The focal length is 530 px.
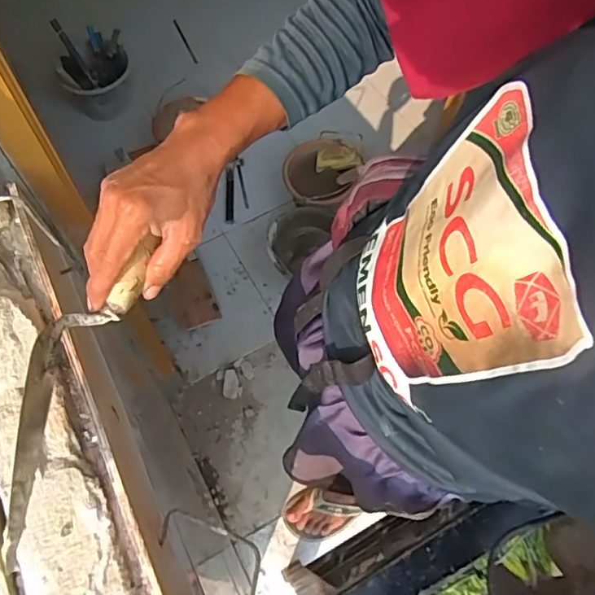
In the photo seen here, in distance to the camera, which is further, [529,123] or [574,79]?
[529,123]

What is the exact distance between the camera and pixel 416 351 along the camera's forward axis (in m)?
0.38

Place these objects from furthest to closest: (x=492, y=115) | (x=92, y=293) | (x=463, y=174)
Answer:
1. (x=92, y=293)
2. (x=463, y=174)
3. (x=492, y=115)

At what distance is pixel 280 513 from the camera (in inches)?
55.29

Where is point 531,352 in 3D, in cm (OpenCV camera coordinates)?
(10.7, 2.4, 26.8)

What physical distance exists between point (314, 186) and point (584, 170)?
144.6 centimetres

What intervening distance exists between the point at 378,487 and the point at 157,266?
37.8cm

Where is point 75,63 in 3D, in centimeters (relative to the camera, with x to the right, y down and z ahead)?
(-87.7, -92.7, 189.7)

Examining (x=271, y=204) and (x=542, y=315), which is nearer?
(x=542, y=315)

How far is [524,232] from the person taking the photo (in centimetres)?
25.2

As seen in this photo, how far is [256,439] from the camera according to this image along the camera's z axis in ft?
4.78

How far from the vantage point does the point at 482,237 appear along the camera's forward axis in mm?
279

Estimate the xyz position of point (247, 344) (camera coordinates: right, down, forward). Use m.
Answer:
(-0.155, 0.134, 1.583)

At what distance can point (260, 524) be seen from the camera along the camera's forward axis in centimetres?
139.2

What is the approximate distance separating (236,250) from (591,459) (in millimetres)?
1467

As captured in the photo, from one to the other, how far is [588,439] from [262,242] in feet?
4.88

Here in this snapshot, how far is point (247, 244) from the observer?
5.577ft

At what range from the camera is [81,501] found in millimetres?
427

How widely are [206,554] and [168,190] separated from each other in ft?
3.82

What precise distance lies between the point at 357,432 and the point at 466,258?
359 millimetres

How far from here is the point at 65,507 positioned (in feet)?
1.39

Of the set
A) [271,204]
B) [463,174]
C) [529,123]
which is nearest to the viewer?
[529,123]
